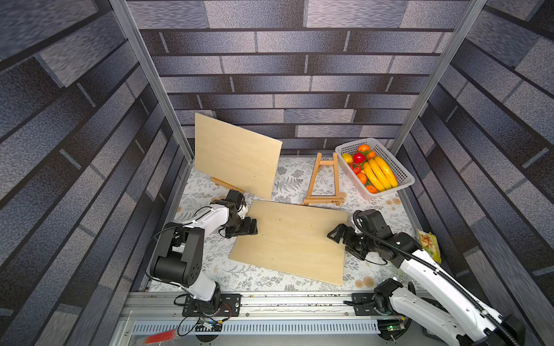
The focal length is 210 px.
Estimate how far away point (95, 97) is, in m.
0.623
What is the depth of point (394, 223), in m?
0.965
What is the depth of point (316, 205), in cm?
102.9
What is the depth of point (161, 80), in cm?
92.0
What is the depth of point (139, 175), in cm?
82.9
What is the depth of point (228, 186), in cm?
103.3
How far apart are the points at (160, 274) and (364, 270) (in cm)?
72.8
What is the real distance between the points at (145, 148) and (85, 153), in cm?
27.8
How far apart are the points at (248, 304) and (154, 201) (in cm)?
58.9
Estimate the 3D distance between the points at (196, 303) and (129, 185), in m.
0.485
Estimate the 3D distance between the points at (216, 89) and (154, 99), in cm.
27.6
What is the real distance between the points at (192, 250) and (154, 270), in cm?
9.3
